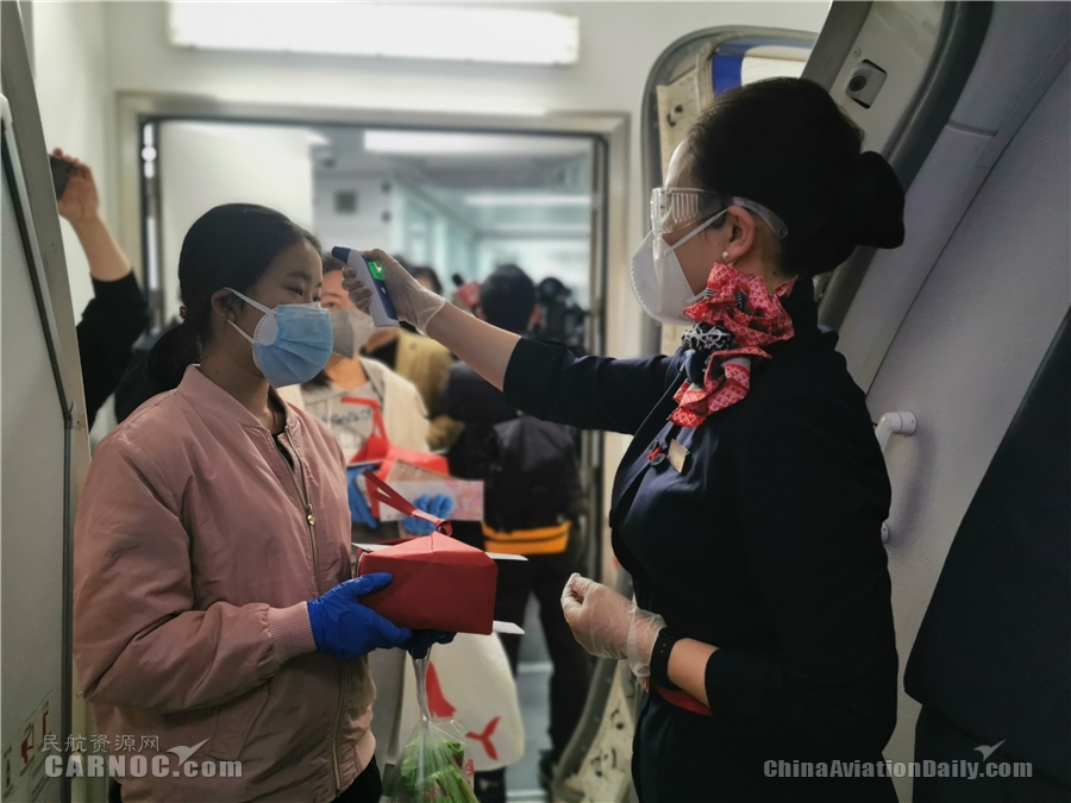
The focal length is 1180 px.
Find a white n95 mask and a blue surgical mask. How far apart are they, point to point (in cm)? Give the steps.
White n95 mask: pixel (664, 277), depth ≈ 176.2 cm
Blue surgical mask: pixel (289, 342), depth ≈ 171.2 cm
Difference across the image ≈ 55.7 cm
Depth difference = 176.2 - 171.2 = 5.0 cm
Distance = √(difference across the image² + depth difference²) = √(55.7² + 5.0²) = 55.9 cm
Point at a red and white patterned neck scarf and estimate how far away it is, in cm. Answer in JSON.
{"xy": [730, 340], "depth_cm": 161.6}
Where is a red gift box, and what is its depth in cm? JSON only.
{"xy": [433, 584], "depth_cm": 166.0}
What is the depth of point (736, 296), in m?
1.61
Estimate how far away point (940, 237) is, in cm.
196.1
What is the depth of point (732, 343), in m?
1.62
